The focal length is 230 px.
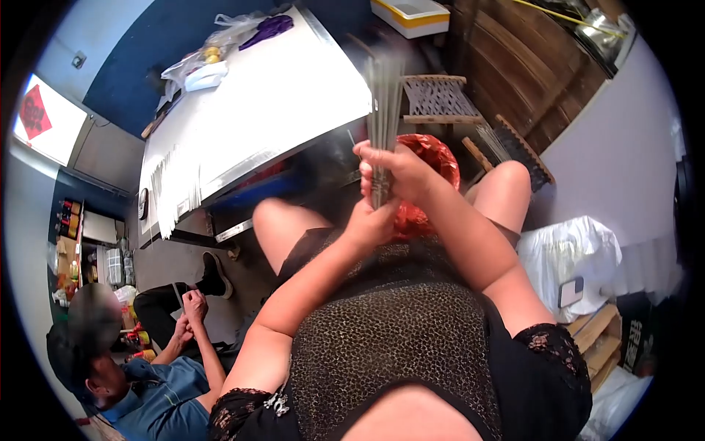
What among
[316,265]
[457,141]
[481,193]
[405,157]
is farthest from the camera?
[457,141]

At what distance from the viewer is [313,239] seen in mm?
495

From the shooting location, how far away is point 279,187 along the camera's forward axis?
0.90 metres

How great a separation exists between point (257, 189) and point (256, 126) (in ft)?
1.47

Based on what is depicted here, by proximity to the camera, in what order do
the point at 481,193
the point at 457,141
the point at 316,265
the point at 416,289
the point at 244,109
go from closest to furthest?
the point at 416,289, the point at 316,265, the point at 481,193, the point at 244,109, the point at 457,141

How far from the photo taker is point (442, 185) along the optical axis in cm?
31.3

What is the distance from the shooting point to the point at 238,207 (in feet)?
3.16

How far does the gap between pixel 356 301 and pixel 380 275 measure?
0.13m

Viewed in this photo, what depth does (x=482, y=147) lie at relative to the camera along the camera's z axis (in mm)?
626

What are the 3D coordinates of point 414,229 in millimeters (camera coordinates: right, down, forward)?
(182, 45, 608)

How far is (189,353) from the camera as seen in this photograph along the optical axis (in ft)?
1.72

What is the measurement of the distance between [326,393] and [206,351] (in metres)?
0.52

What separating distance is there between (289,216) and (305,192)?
434 millimetres

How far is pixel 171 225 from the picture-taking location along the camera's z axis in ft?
1.58

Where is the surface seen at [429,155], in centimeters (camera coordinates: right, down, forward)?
(24.9, -18.0, 65.8)

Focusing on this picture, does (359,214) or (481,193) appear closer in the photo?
(359,214)

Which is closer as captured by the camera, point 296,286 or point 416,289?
point 416,289

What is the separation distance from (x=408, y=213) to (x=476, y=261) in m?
0.31

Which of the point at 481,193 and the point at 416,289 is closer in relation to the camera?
the point at 416,289

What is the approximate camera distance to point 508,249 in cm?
28.7

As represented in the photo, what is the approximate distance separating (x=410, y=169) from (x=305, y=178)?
2.380ft

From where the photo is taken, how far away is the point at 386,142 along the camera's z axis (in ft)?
1.06

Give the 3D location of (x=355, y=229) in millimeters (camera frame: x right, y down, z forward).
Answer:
(9, 25, 346)
